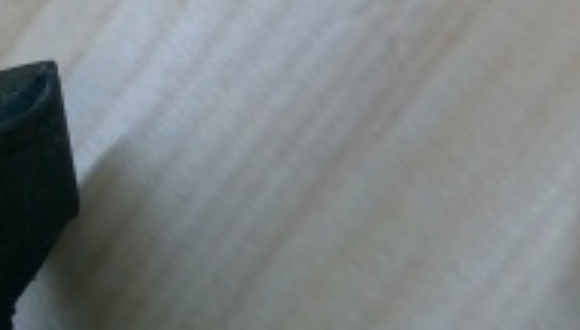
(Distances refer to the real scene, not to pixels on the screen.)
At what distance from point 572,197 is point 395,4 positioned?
1.64 inches

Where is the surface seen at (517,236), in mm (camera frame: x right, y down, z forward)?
(33, 10, 96)

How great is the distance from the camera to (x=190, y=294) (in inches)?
3.81

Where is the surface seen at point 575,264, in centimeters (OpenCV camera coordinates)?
(4.1, 1.4, 9.4)

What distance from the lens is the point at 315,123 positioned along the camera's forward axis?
103 millimetres

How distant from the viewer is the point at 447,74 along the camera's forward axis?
0.104 metres

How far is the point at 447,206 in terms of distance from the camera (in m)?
0.098

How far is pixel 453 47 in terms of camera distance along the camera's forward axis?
106 mm

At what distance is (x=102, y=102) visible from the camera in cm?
10.6

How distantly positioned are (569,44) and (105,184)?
0.252ft

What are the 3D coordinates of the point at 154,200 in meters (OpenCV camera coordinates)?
(-0.020, 0.005, 0.101)

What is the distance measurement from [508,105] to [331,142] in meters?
0.029

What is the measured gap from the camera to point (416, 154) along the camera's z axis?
0.101m

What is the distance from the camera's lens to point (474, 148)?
10.0cm

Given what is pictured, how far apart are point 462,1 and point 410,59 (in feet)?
0.047

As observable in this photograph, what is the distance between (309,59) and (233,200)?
1.01 inches

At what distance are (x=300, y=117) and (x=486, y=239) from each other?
33mm

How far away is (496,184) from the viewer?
0.324 ft
